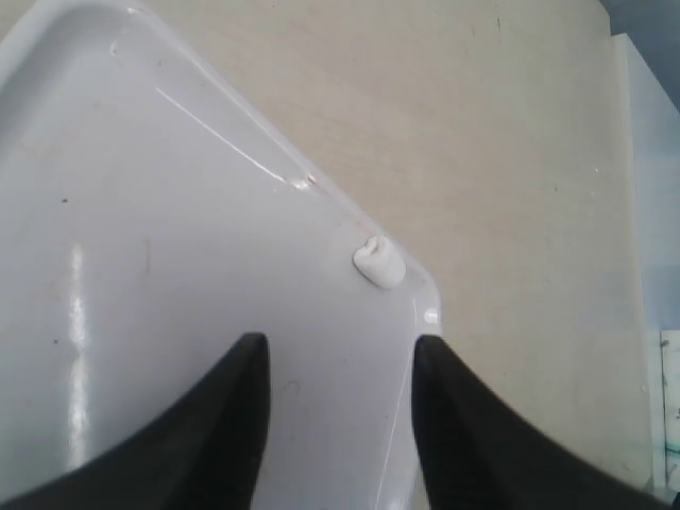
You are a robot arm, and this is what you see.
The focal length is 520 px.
point (376, 430) vs point (480, 372), which is further away
(A) point (480, 372)
(B) point (376, 430)
-> A
quick q: point (74, 225) farther from cam than point (520, 438)?
(A) Yes
(B) No
-> A
Estimate the distance that separates point (376, 430) and point (601, 218).
(A) 500 mm
(B) 247 mm
-> A
